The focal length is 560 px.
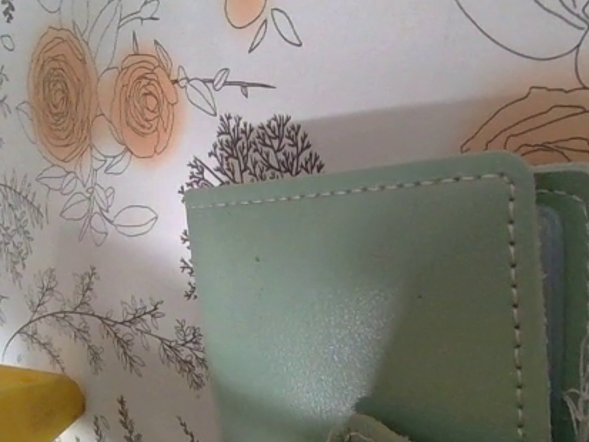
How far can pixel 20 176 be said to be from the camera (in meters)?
0.196

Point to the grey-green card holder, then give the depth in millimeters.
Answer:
(371, 307), 86 millimeters

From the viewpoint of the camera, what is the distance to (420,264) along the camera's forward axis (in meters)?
0.080

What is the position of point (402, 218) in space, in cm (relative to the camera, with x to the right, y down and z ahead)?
(1.6, 0.0, 8.1)

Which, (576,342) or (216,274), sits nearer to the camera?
(576,342)

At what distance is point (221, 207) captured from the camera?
107mm

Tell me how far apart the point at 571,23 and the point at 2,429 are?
18.1 cm

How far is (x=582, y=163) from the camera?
0.074 meters

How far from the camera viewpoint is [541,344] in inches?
2.77

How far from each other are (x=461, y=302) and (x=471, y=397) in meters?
0.014

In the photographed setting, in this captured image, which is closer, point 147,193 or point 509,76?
point 509,76

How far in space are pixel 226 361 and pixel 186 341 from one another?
0.036 metres

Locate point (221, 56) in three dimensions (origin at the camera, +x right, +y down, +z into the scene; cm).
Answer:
(-1.6, -3.6, 12.7)

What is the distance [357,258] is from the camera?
8.7cm

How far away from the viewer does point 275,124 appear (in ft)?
0.387

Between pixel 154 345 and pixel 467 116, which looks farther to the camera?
pixel 154 345

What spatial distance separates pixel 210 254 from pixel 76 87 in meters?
0.086

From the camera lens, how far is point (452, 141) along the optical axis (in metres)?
0.092
